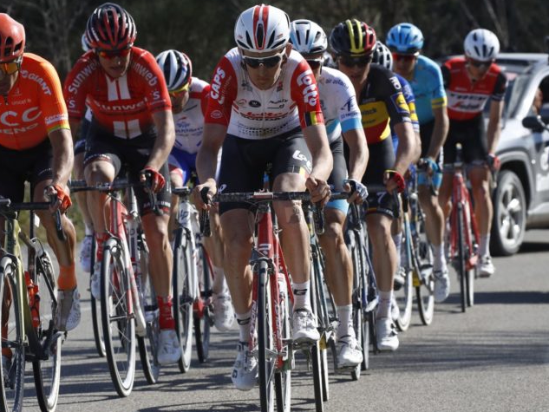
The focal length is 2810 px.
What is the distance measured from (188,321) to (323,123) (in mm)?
4033

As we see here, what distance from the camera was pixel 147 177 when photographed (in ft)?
53.7

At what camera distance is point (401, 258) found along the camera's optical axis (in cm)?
2197

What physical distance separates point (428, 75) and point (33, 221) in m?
8.74

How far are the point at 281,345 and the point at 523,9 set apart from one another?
4493cm

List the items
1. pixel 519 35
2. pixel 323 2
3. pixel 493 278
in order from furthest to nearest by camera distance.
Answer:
pixel 519 35 → pixel 323 2 → pixel 493 278

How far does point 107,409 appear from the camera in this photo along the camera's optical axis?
15.6m

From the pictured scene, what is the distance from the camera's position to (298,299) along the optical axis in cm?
1457

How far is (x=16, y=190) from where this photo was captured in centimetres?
1661

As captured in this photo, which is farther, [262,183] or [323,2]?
[323,2]

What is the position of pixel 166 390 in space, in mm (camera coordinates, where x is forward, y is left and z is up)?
(16989, 650, -1117)

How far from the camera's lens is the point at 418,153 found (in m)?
20.2

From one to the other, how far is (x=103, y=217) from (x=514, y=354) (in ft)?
10.9

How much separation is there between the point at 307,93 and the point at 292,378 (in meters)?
3.15

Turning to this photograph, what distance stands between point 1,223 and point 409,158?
450 centimetres

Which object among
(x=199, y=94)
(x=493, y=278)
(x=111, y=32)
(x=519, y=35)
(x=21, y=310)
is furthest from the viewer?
(x=519, y=35)

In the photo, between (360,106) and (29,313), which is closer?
(29,313)

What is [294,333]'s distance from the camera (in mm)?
14404

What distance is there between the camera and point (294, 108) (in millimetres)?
15765

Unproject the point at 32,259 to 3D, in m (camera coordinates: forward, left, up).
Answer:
(15.72, 1.35, -0.30)

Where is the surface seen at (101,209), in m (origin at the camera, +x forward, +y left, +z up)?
(17.39, 1.07, -0.02)

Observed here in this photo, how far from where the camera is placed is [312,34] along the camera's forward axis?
17354 mm

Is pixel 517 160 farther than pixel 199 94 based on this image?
Yes
